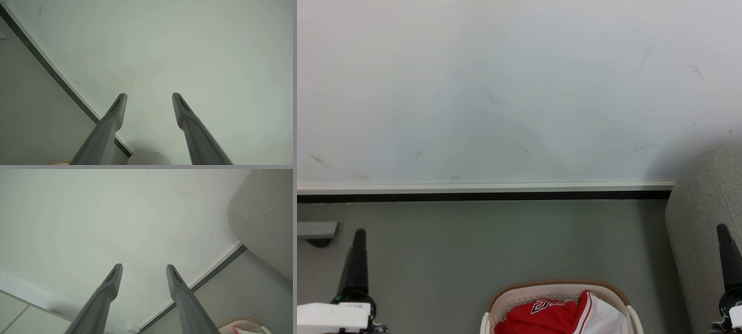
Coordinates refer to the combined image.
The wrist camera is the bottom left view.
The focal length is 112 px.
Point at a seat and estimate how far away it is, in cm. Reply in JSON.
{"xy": [263, 215], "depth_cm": 22.4}
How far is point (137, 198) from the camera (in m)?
0.47
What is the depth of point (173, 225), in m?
0.53
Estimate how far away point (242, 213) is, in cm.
28.5
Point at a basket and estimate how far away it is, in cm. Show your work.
Position in the image: (240, 320)
Edge pixels: (218, 325), (262, 325)
Span in pixels = 262 - 218 = 44 px
Real span ≈ 12.8 cm
Distance from the camera = focal length * real span / span in pixels = 112 * 12.8 / 44 = 32.6 cm
